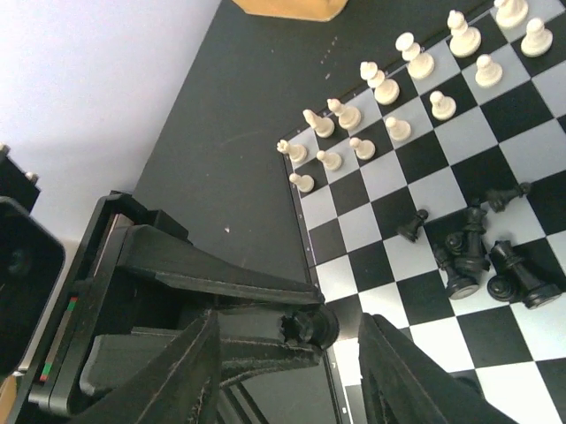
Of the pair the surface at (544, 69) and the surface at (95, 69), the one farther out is the surface at (95, 69).
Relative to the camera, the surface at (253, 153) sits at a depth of 40.0 cm.
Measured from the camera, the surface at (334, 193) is 29.8 cm away.
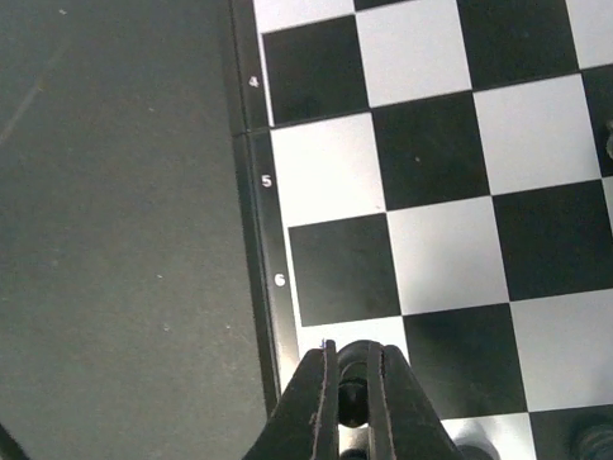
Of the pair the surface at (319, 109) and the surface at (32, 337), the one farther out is the surface at (32, 337).
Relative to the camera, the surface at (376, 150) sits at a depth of 15.2 cm.
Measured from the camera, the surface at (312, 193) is 15.6 cm away.
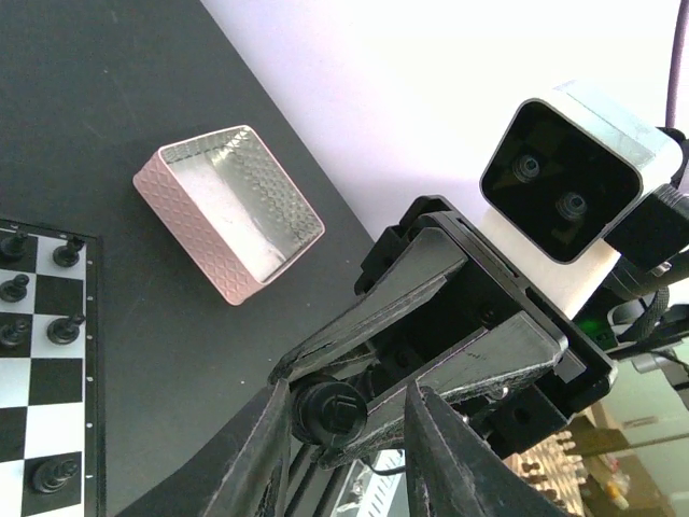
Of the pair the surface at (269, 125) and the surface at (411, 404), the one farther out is the surface at (269, 125).
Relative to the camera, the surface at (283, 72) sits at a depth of 74.9 cm.
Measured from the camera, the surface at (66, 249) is 31.4 cm away.
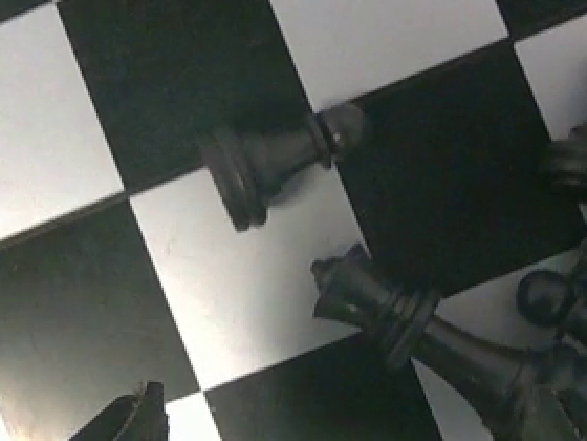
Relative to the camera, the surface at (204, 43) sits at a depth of 12.5 cm.
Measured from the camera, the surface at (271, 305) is 12.6 cm away.
